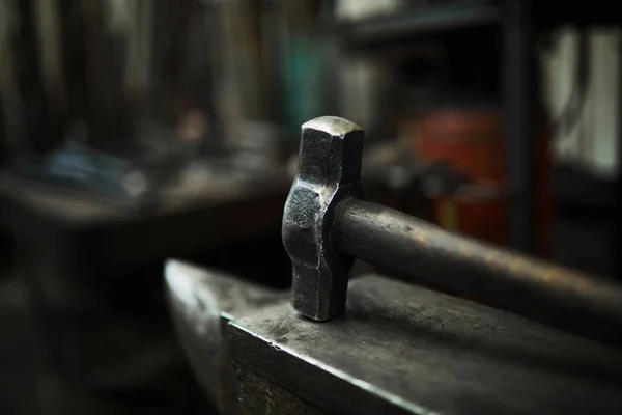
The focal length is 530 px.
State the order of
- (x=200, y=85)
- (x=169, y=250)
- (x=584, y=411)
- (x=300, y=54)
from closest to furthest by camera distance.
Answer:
(x=584, y=411)
(x=169, y=250)
(x=200, y=85)
(x=300, y=54)

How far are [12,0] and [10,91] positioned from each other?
1.95 feet

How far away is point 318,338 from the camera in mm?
414

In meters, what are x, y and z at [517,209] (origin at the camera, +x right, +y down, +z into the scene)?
(0.51, 0.00, 1.30)

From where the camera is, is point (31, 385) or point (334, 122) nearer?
point (334, 122)

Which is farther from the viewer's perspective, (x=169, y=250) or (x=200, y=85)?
(x=200, y=85)

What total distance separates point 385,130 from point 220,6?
1.14 metres

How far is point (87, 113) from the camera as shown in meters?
1.82

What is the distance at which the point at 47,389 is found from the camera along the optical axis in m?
1.36

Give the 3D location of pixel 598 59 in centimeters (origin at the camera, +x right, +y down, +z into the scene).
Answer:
(155, -80, 286)

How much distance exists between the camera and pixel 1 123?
2.06 metres

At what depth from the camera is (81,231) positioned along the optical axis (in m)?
1.14

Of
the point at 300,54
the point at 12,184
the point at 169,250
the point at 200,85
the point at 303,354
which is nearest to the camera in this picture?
the point at 303,354

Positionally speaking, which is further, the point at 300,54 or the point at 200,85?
the point at 300,54

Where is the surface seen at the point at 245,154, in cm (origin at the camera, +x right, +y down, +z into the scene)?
(-24, -20, 195)

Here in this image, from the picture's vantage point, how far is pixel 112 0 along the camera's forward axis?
2.47 meters

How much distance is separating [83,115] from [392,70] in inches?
64.0

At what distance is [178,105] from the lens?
2.05 m

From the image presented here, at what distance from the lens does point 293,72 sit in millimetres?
3676

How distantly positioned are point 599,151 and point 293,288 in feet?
10.2

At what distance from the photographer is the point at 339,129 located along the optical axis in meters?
0.43

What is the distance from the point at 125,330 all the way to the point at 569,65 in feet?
9.13

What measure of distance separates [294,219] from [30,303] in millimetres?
1395
